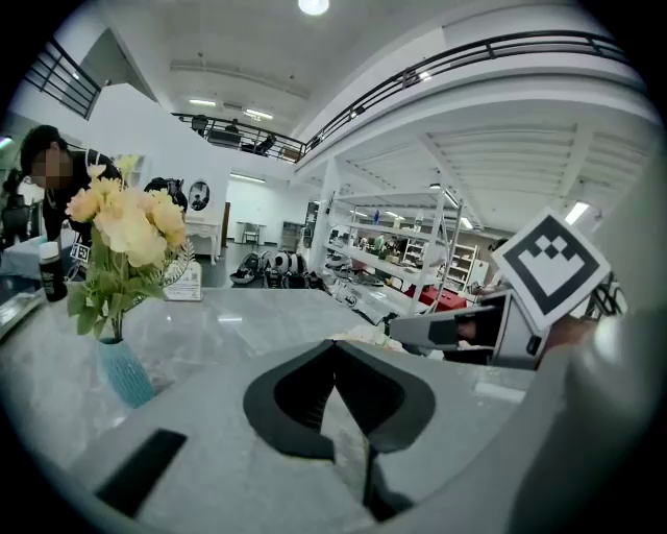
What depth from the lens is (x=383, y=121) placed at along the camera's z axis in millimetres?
1590

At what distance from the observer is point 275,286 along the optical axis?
2.24m

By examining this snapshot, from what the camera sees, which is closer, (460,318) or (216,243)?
(460,318)

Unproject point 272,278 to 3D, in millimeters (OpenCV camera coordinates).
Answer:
(-938, 260, 2325)

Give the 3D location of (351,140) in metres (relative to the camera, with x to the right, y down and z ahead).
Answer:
(0.292, -1.959, 2.152)

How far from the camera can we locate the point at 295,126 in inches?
230.22

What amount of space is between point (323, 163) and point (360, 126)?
4.143ft

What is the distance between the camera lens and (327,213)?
9.210 feet

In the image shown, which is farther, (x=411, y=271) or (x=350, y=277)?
(x=350, y=277)

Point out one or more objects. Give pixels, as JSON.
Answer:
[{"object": "bouquet", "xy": [121, 225]}]

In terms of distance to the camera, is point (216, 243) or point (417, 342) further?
point (216, 243)

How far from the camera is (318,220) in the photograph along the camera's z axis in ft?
9.42

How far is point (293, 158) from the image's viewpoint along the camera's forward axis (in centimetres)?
464.3

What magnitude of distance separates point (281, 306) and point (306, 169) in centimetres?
416.7

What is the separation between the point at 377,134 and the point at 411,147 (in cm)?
78.4

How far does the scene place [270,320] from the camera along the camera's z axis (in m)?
0.41

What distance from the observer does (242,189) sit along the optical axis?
458.2 cm

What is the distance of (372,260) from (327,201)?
1.44 metres
